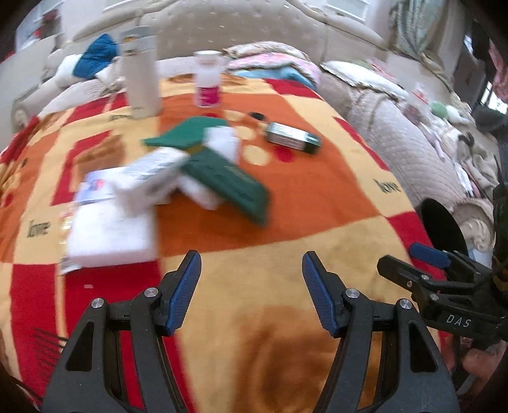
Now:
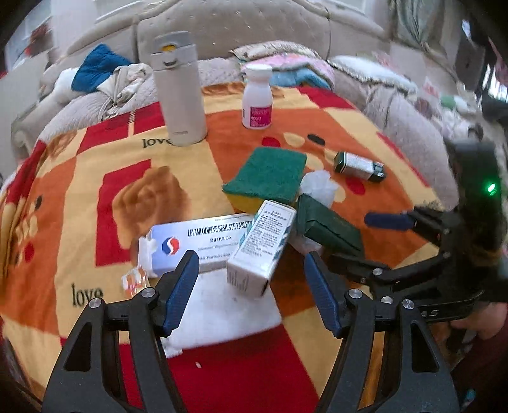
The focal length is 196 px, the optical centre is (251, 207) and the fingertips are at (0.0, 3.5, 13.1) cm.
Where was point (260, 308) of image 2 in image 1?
[133, 229]
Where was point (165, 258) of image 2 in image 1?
[90, 193]
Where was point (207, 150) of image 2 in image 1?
[154, 122]
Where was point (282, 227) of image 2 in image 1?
[160, 161]
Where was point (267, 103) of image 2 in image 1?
[213, 84]
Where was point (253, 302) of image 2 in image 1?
[130, 223]
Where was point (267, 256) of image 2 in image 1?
[133, 176]
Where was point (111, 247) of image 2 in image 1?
[64, 191]
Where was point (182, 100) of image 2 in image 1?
[138, 81]
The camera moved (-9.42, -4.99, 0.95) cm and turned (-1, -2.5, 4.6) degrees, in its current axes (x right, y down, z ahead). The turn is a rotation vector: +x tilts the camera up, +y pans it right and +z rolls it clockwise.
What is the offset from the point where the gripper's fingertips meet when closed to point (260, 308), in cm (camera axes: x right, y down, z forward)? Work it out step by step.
In image 1: (133, 229)
Lens distortion: too large to triangulate
Depth ≈ 13.0 cm
Right of the camera ≈ 0.6 cm
Down from the camera ≈ 7.3 cm
Offset = (right, down, depth) − fingertips = (0.6, 7.3, 13.0) − (0.0, 3.5, 13.1) = (0.6, 3.8, -0.1) cm
Between the fingers? no
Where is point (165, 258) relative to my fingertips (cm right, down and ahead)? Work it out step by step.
In image 1: (90, 193)
Lens distortion: too large to triangulate
Depth ≈ 16.0 cm
Right of the camera ≈ -7.7 cm
Down from the camera ≈ 4.5 cm
Offset = (right, down, depth) − fingertips = (-7.7, 4.5, 16.0) − (0.0, 3.5, 13.1) = (-7.7, 1.0, 2.9) cm
Between the fingers? no
